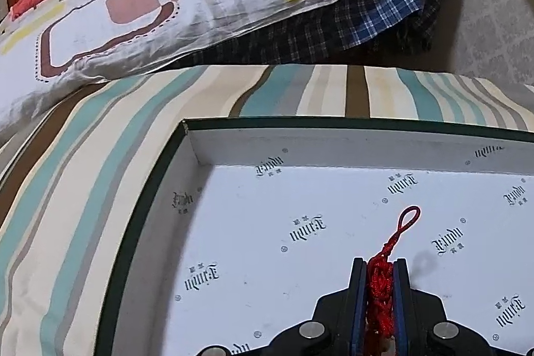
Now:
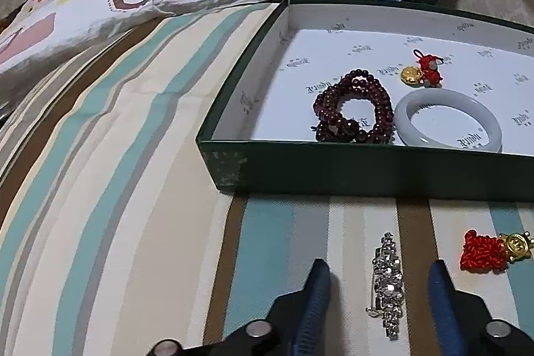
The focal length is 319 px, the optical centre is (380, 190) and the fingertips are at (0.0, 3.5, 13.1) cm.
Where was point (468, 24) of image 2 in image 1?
[493, 147]
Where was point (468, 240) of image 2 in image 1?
out of view
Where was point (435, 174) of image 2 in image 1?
out of view
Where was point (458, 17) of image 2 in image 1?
[476, 138]
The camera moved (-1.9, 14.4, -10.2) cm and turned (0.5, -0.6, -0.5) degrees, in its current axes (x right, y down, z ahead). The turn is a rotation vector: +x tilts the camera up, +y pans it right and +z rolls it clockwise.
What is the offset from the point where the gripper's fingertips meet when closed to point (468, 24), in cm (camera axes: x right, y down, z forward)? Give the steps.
Same point in image 1: (493, 147)
Lens distortion: too large to triangulate
Estimated depth ~ 28.1 cm
Right of the camera ~ 8.9 cm
Down from the camera ~ -16.8 cm
Offset = (right, down, depth) - fingertips = (8.9, -16.8, 28.1) - (0.0, 3.5, 13.1) = (8.9, -20.3, 15.0) cm
If I closed now, would that point be between the fingertips? no
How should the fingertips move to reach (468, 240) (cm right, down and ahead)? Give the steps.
Same point in image 1: out of view, so can't triangulate
Estimated depth ~ 13.8 cm
Right of the camera ~ 4.0 cm
Down from the camera ~ 2.2 cm
Offset = (right, down, depth) - fingertips = (4.0, 2.2, 13.8) - (0.0, 3.5, 13.1) = (4.0, -1.3, 0.7) cm
If I closed now, would that point be between the fingertips? maybe
